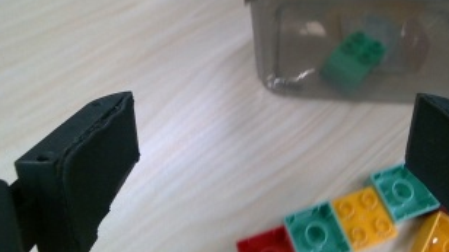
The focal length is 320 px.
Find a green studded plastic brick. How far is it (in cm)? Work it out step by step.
Pixel: (321, 245)
Opposite edges: (294, 244), (339, 226)
Span in pixels = sqrt((339 - 294)^2 + (244 - 226)^2) = 48 px
Real span: about 2.9 cm
Distance from the camera = focal length * real span / span in pixels = 320 * 2.9 / 48 = 19.3 cm
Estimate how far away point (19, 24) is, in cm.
32.0
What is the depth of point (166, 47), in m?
0.298
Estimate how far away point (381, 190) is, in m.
0.209
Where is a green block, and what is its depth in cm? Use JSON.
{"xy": [356, 57], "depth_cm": 20.4}
